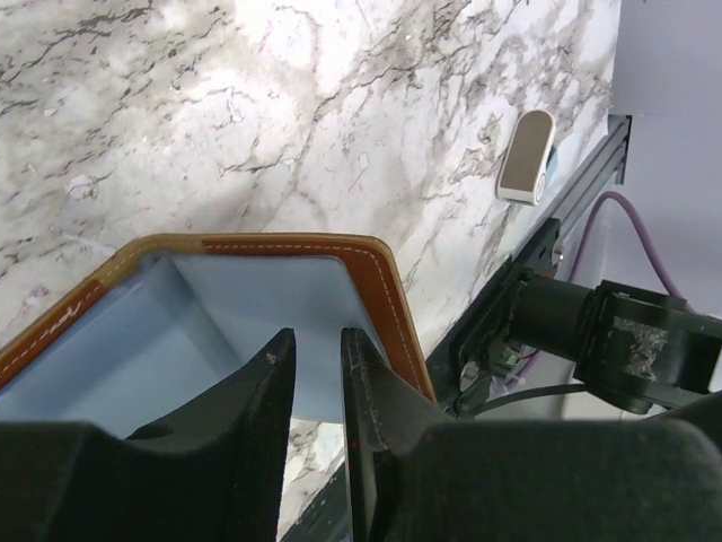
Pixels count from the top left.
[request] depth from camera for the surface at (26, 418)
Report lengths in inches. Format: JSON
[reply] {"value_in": 5.3}
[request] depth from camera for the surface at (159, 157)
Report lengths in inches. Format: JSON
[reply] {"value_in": 6.0}
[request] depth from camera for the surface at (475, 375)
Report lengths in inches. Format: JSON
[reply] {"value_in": 15.8}
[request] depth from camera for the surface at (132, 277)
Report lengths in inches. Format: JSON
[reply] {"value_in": 5.9}
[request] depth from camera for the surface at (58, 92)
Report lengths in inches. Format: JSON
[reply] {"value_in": 5.0}
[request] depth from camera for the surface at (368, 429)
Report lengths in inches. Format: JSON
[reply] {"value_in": 2.9}
